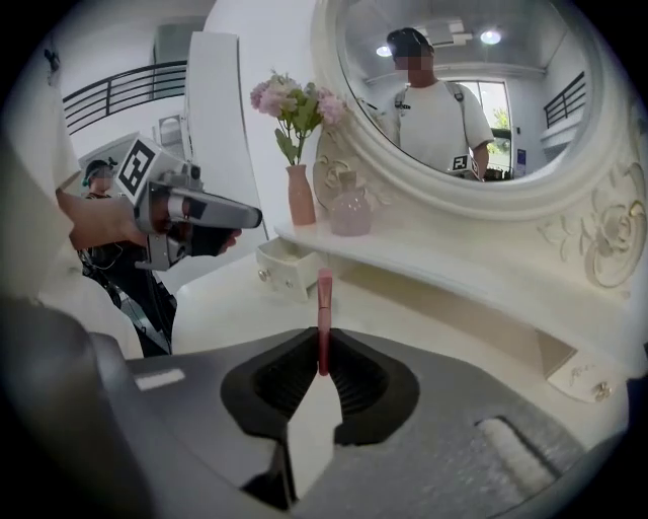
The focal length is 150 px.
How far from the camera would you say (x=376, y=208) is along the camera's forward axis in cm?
28.4

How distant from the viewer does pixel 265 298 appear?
0.905 ft

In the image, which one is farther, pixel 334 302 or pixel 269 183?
pixel 269 183

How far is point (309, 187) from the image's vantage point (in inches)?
12.87

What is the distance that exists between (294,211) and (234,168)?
578 mm

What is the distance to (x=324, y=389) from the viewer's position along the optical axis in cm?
13.8

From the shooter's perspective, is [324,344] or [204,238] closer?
[324,344]

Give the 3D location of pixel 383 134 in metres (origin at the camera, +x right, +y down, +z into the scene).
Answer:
(0.107, -0.220, 0.224)

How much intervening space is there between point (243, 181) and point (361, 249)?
29.99 inches

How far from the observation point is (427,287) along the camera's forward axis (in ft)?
0.808

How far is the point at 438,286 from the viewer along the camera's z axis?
144mm

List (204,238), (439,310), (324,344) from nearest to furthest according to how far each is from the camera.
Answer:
(324,344)
(204,238)
(439,310)

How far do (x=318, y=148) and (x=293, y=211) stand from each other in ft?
0.526

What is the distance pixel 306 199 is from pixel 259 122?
0.511 metres

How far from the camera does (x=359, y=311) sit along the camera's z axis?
22.9cm

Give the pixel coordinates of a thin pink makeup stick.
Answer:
[324, 302]

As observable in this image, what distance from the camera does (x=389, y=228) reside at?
10.94 inches

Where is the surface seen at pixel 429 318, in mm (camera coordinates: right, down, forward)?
(158, 94, 193)
